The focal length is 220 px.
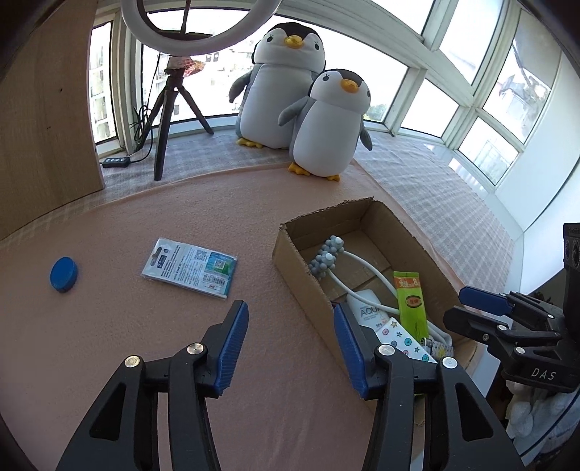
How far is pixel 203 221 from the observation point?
293mm

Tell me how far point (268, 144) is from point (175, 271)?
33.4cm

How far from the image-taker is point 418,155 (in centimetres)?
70.8

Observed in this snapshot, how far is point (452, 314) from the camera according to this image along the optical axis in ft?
0.41

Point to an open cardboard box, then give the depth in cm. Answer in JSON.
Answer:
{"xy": [290, 254], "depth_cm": 22.6}

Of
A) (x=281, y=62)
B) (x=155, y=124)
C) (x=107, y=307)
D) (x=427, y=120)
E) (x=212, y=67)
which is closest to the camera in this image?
(x=107, y=307)

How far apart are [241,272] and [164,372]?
7.80 inches

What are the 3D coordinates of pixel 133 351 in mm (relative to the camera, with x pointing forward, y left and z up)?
(172, 165, -109)

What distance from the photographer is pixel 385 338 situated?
0.18 metres

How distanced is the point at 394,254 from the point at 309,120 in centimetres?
25.4

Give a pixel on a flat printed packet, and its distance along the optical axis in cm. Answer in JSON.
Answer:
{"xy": [190, 266], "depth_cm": 24.1}

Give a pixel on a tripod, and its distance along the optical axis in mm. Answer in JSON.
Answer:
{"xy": [170, 108], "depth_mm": 282}

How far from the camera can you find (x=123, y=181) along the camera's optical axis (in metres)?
0.30

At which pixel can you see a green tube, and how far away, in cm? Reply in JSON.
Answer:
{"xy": [410, 301], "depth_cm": 23.6}

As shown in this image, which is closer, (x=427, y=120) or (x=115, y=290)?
(x=115, y=290)

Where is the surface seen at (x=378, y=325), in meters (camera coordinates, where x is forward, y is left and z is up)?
(0.221, -0.096, -0.086)

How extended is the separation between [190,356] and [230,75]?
546 millimetres

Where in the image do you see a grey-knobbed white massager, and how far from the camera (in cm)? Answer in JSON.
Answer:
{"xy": [326, 257], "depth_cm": 23.2}

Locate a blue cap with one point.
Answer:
[64, 274]

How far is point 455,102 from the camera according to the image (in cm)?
82.8

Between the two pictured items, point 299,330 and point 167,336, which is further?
point 299,330

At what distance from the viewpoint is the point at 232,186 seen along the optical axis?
0.35 meters

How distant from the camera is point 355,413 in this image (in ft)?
0.61
